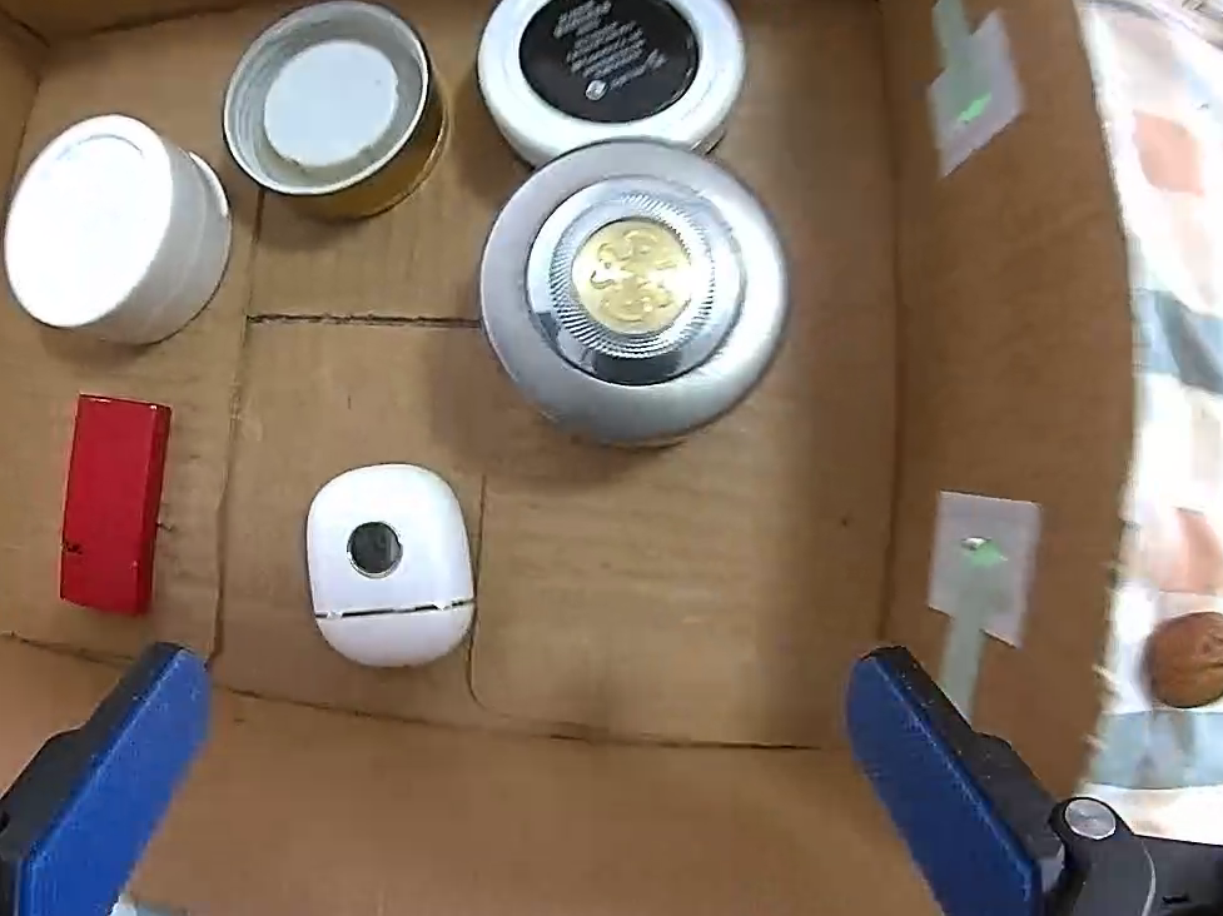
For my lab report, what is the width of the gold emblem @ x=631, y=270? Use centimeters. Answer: 2.5 cm
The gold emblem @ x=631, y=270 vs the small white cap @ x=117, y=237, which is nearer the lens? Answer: the gold emblem
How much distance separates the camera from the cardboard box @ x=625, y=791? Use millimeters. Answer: 178 mm
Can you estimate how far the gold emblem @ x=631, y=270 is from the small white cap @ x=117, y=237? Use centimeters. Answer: 14.5 cm
